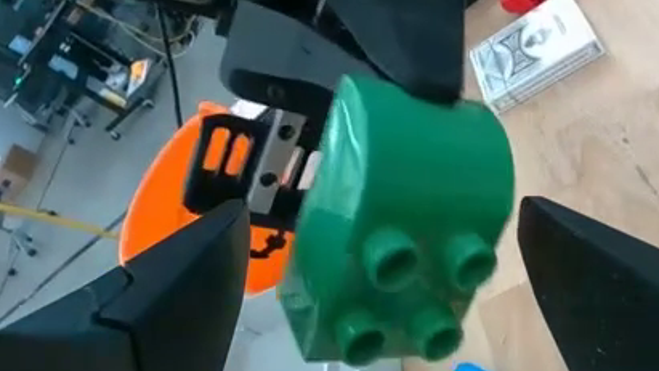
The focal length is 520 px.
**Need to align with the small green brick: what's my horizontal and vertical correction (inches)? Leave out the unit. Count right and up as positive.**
(0.1, 0.5)

